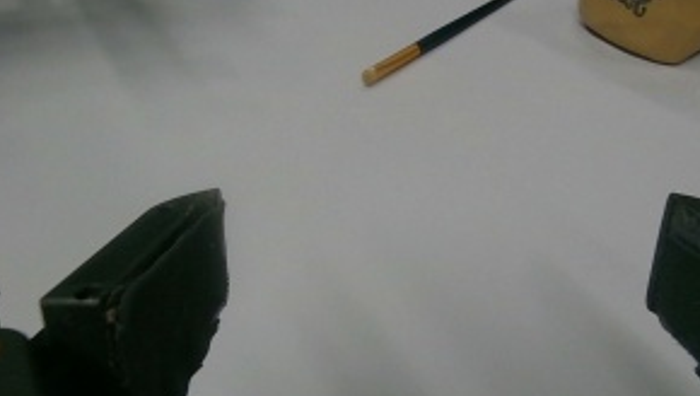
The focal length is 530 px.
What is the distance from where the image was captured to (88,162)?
0.28m

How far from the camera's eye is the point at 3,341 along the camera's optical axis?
6.4 centimetres

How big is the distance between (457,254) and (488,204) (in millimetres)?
31

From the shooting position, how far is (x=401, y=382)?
17.4 cm

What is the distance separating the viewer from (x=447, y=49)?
316 mm

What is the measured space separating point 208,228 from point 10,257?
0.20m

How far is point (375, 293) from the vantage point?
0.656 ft

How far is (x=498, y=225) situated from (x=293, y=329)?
92 mm

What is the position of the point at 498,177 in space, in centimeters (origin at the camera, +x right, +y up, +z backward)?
(6.8, 0.9, -23.4)

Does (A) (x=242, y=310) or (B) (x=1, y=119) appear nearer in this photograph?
(A) (x=242, y=310)

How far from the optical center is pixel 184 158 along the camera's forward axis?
0.899ft

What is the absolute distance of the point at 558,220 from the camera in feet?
0.69

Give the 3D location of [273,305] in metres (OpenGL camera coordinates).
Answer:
(-0.028, -0.041, -0.203)

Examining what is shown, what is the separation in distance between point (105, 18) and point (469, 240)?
33.7cm

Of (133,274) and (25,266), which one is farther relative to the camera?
(25,266)

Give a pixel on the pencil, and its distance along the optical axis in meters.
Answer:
(440, 37), 0.319 meters

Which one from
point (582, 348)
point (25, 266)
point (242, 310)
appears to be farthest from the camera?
point (25, 266)

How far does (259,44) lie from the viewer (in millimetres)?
347
